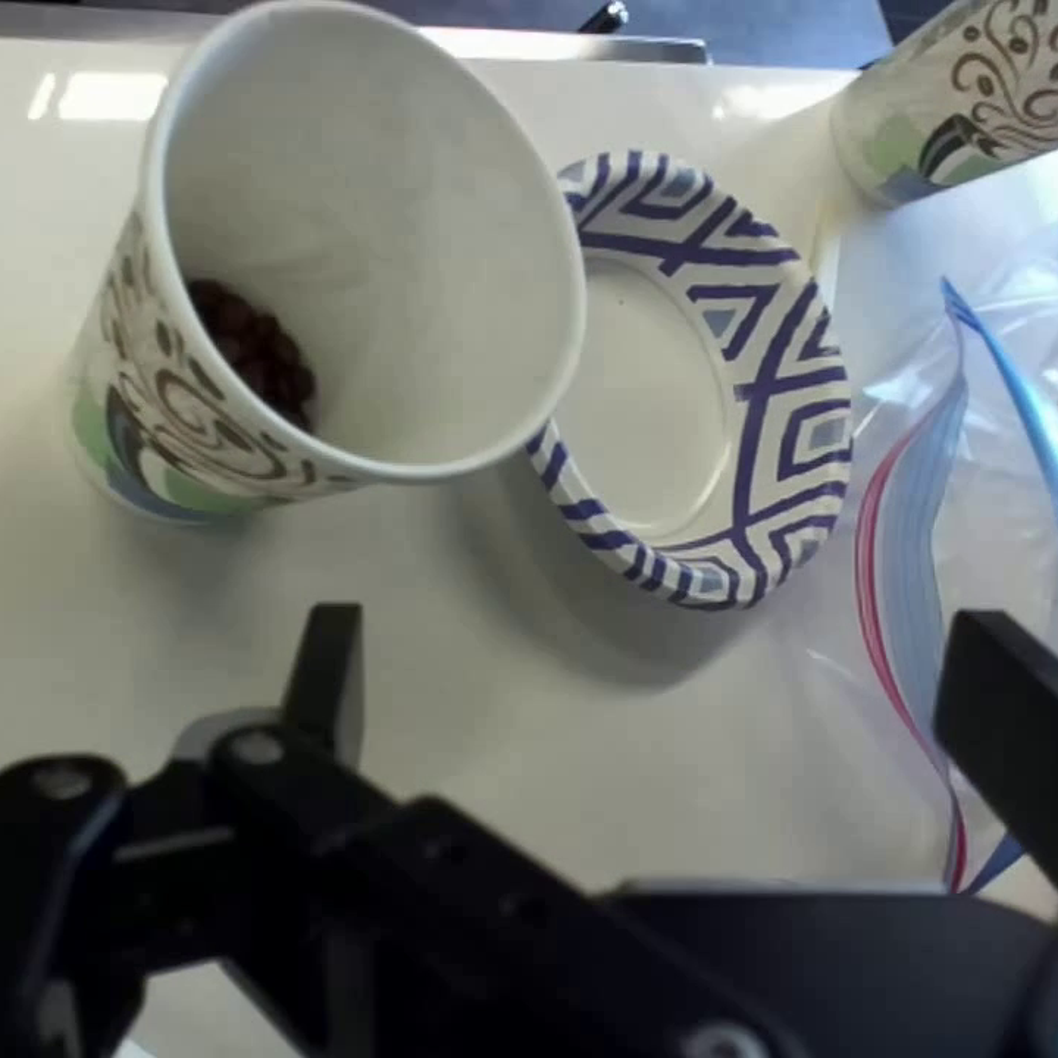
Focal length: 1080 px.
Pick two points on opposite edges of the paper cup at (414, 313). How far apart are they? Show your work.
True size ≈ 8.4 cm
Edges: (129, 218), (572, 366)
Size in pixels = √((572 − 129)² + (366 − 218)²) = 467 px
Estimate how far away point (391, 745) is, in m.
0.300
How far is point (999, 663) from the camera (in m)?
0.143
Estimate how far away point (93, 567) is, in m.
0.264
